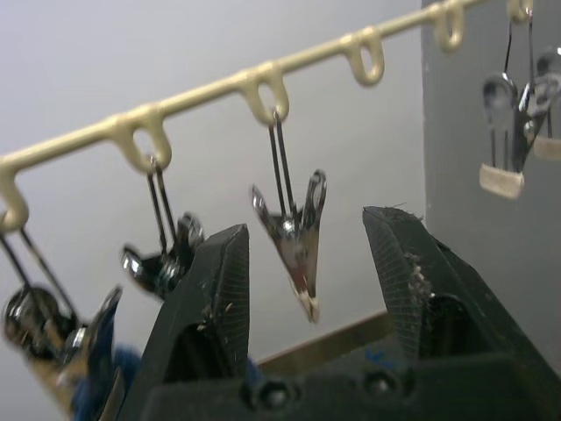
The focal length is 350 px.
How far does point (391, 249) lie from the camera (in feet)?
0.269

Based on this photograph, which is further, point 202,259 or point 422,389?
point 202,259

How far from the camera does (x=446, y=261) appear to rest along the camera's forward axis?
7.2 cm

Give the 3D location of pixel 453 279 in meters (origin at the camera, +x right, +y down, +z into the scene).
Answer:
(0.034, 0.014, 0.068)

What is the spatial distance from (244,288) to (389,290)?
37 mm

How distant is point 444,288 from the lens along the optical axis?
0.066 metres

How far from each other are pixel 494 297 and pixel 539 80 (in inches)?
5.80

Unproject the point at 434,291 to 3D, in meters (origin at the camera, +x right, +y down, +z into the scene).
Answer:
(0.029, 0.016, 0.066)

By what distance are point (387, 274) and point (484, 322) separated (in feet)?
0.086

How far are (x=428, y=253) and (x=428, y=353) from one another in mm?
20

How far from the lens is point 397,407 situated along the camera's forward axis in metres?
0.050

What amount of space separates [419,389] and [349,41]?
146 mm

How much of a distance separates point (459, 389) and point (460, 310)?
0.017 metres

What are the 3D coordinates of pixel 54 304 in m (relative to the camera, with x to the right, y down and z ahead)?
(-0.091, 0.039, 0.136)

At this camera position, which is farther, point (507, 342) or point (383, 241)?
point (383, 241)

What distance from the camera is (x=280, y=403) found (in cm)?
5.7

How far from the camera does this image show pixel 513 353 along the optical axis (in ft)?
0.198

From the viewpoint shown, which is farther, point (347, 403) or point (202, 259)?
point (202, 259)

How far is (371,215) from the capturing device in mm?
101

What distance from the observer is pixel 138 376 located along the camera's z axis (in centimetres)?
6.3

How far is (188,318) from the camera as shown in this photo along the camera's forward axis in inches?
2.60
